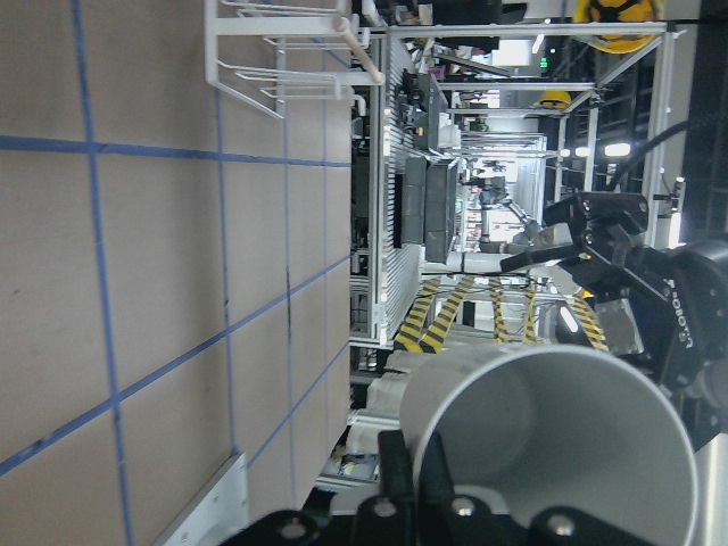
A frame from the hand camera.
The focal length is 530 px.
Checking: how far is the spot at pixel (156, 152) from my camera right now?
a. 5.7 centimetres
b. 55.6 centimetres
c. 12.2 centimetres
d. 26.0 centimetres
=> b. 55.6 centimetres
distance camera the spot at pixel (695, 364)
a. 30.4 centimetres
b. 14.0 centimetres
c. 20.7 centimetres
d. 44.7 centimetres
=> a. 30.4 centimetres
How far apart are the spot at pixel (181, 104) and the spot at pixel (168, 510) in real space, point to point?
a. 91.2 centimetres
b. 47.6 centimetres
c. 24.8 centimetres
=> b. 47.6 centimetres
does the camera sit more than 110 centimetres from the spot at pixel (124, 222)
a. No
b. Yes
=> a. No
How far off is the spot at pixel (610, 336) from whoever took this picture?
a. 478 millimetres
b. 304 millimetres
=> b. 304 millimetres
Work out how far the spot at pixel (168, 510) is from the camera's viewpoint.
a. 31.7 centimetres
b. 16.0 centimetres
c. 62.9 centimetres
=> c. 62.9 centimetres
